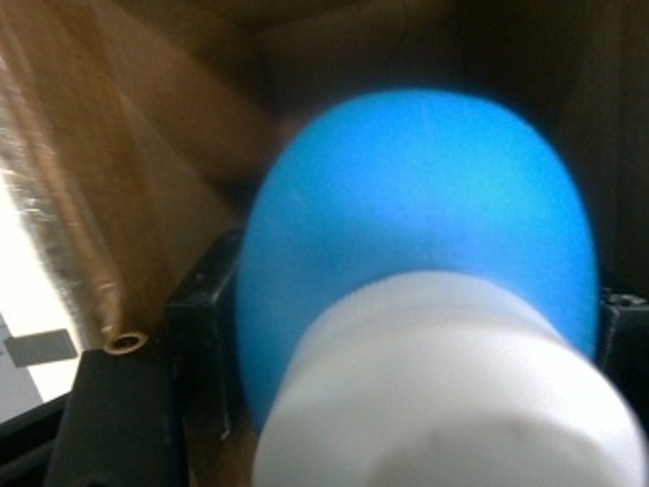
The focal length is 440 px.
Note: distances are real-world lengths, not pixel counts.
Going straight from the spot at pixel 82,295 to the spot at pixel 339,67 covers 0.168 m.
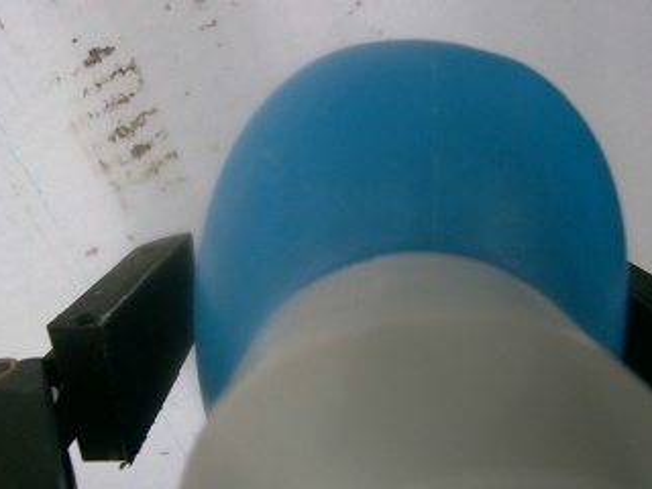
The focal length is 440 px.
Going straight from the spot at pixel 214,51 to the spot at pixel 64,249 covers 0.128 m.
